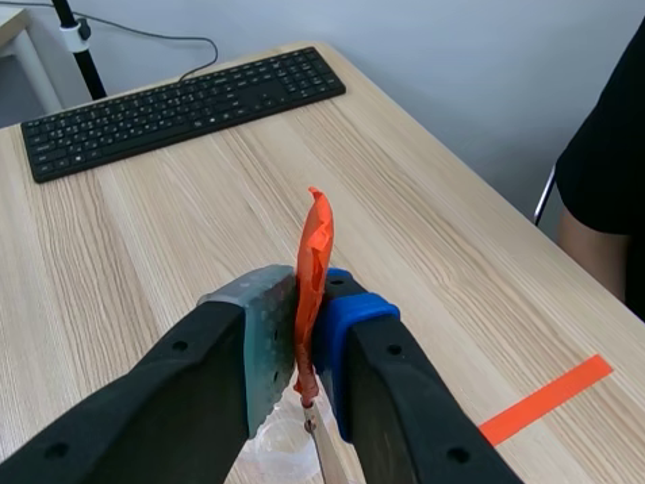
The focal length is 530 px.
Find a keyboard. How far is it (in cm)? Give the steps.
Location: (176, 110)
Opposite edges: (27, 154), (331, 69)
Span in the image = √((331 - 27)² + (154 - 69)²) = 316 px
Physical span ≈ 41.9 cm
Depth = focal length · physical span / span in the image = 530 · 41.9 / 316 = 70.3 cm
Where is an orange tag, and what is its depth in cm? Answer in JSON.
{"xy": [314, 279], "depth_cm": 11.2}
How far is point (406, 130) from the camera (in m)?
0.698
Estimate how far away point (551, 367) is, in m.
0.474
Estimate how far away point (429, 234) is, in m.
0.581
